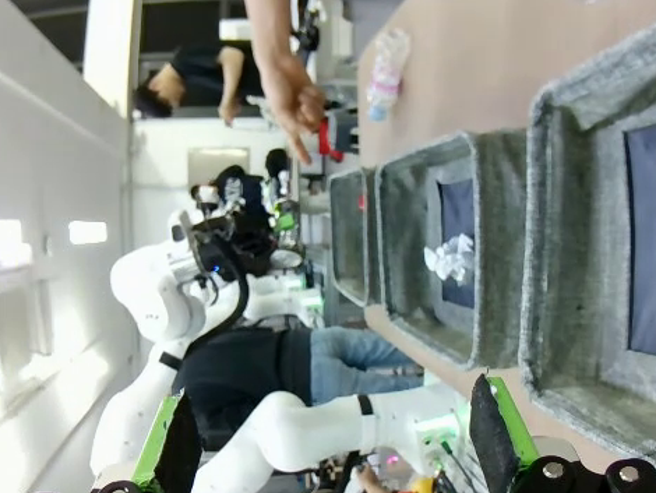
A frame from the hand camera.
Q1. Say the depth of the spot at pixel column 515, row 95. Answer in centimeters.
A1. 48.5cm

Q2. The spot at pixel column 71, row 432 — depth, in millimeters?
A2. 3327mm

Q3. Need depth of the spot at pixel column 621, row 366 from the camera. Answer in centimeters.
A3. 32.1cm

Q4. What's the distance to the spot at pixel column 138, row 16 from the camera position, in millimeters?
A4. 5189mm

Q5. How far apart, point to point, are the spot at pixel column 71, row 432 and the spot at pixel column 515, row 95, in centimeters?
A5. 386.3cm

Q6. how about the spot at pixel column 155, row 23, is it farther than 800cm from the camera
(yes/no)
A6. no

